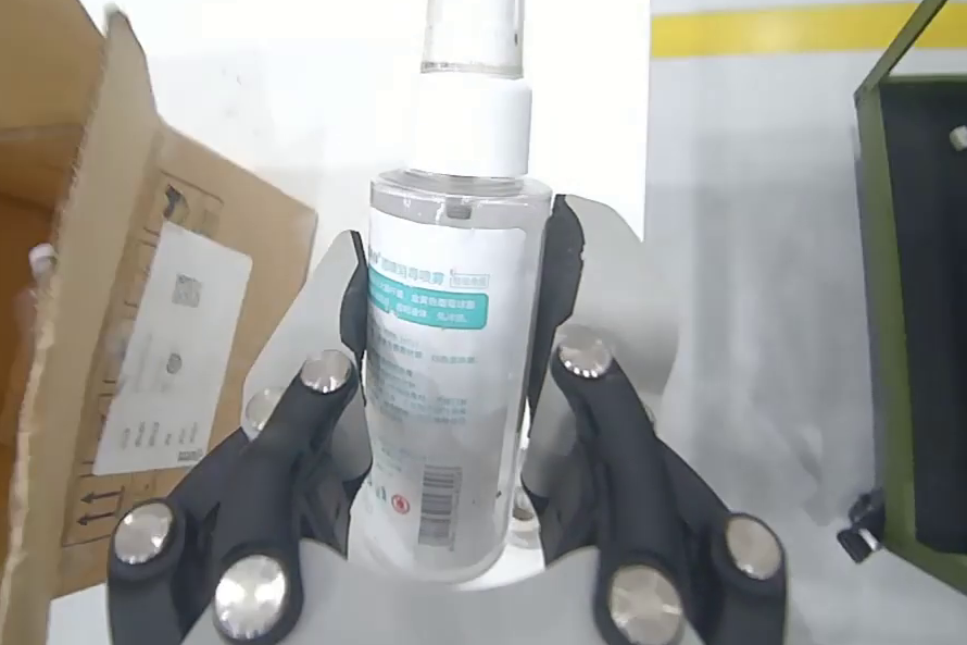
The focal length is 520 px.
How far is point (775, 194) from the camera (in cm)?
87.5
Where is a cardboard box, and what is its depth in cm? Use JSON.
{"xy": [14, 126], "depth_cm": 32.0}
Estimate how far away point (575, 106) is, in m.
0.365
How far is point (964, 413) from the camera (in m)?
0.616
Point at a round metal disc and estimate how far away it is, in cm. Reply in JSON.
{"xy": [139, 537], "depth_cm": 6.6}
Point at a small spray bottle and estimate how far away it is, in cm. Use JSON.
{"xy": [459, 222], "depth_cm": 9.2}
